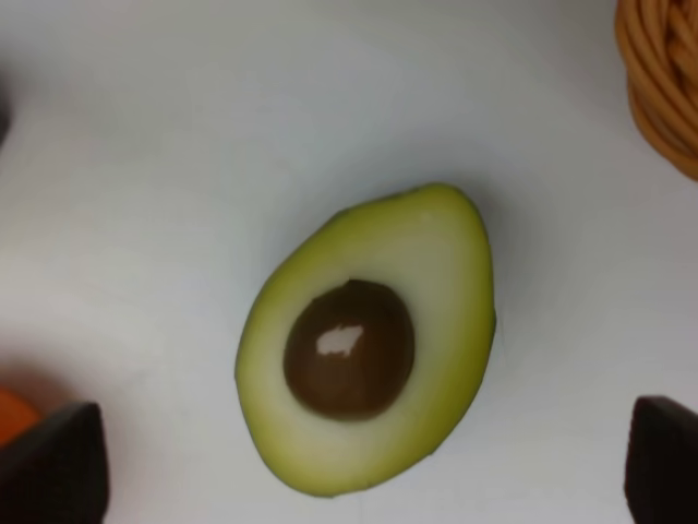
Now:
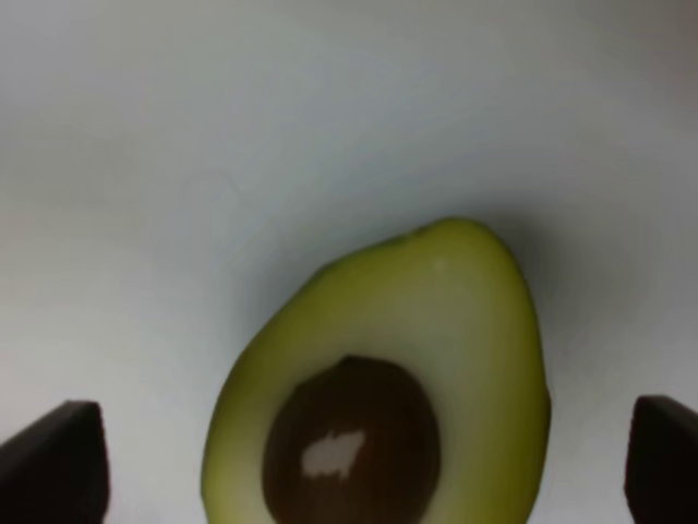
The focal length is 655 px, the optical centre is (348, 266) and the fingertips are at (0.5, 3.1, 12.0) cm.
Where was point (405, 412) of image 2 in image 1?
[392, 317]
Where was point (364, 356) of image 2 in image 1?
[364, 279]
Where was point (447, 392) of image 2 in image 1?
[422, 308]
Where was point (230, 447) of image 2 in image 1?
[260, 341]
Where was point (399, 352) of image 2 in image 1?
[390, 277]
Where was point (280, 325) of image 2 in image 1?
[303, 254]
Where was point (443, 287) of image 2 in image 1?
[426, 233]
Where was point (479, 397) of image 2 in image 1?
[445, 312]
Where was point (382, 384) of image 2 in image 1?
[376, 298]
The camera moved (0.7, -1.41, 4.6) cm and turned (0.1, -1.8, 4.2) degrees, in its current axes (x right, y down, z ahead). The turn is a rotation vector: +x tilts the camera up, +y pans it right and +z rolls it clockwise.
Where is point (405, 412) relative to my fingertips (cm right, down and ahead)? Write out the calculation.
Match in image 1: (392, 317)
Lens distortion: small
Corrected for the turn = (392, 317) rotated by (-0.1, 1.8, -4.2) degrees = (416, 314)
Disparity in y = 314 - 412 = -98 px
Pixels from centre = 314 - 266 = 48 px
Depth = (focal length * move down - pixels from centre * move ahead) / disparity = (655 * (-1.41) - 48 * 4.6) / (-98) = (-923.55 - 220.8) / (-98) = -1144.35 / (-98) = 11.7 cm
Right of the camera = (x - centre x) * depth / focal length = (405 - 348) * 11.7 / 655 = 1.0 cm
Down from the camera = (y - centre y) * depth / focal length = (412 - 266) * 11.7 / 655 = 2.6 cm
From the fingertips = (right, down, depth) - fingertips = (1.0, 2.6, 11.7) - (0.5, 3.1, 12.0) = (0.5, -0.5, -0.3) cm
Between the fingers? yes
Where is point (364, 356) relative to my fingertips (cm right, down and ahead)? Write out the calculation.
Match in image 1: (364, 279)
Lens distortion: small
Corrected for the turn = (364, 279) rotated by (-0.1, 1.8, -4.2) degrees = (386, 278)
Disparity in y = 278 - 356 = -78 px
Pixels from centre = 278 - 266 = 12 px
Depth = (focal length * move down - pixels from centre * move ahead) / disparity = (655 * (-1.41) - 12 * 4.6) / (-78) = (-923.55 - 55.2) / (-78) = -978.75 / (-78) = 12.5 cm
Right of the camera = (x - centre x) * depth / focal length = (364 - 348) * 12.5 / 655 = 0.3 cm
Down from the camera = (y - centre y) * depth / focal length = (356 - 266) * 12.5 / 655 = 1.7 cm
From the fingertips = (right, down, depth) - fingertips = (0.3, 1.7, 12.5) - (0.5, 3.1, 12.0) = (-0.2, -1.4, 0.5) cm
Between the fingers? maybe
